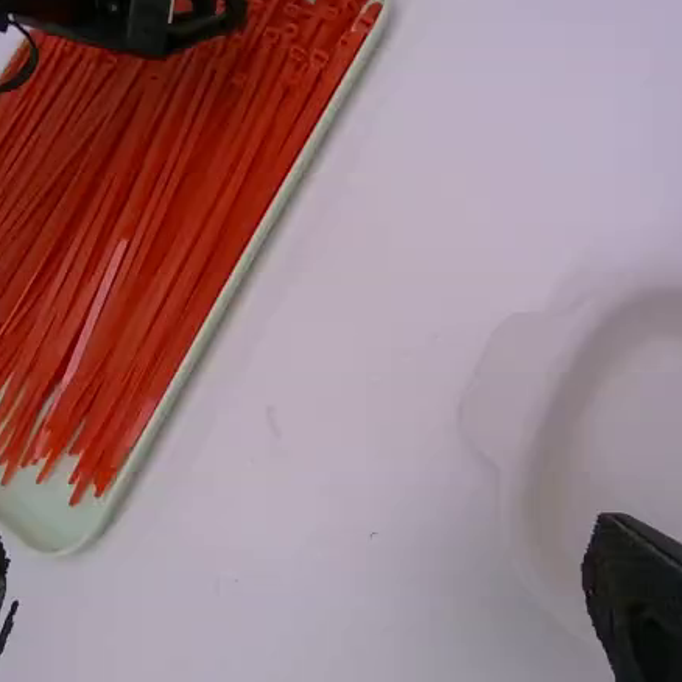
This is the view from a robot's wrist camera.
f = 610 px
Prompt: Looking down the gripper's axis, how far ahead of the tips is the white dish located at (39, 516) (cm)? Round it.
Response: The axial distance from the jaws to the white dish located at (39, 516) is 18 cm.

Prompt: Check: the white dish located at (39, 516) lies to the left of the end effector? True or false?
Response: True.

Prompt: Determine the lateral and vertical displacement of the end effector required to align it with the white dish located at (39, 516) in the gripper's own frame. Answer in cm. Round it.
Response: The alignment correction needed for the white dish located at (39, 516) in the end effector's frame is 14 cm to the left and 16 cm down.

